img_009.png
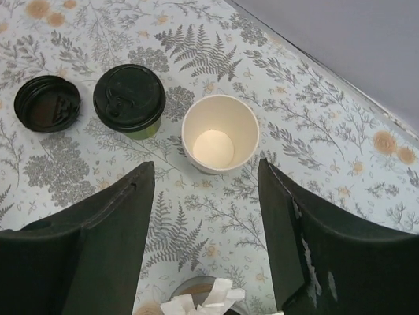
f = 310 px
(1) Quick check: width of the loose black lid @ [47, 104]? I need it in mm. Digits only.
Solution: 99
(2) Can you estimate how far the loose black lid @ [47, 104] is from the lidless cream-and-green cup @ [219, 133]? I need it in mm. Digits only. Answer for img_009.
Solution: 268
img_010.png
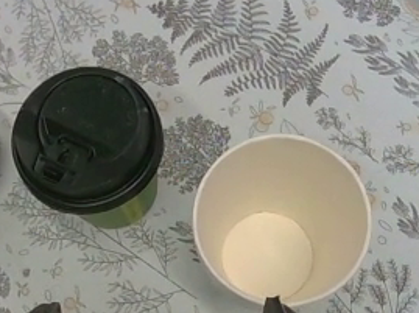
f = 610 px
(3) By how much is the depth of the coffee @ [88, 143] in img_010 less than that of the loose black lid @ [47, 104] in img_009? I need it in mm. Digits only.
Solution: 122
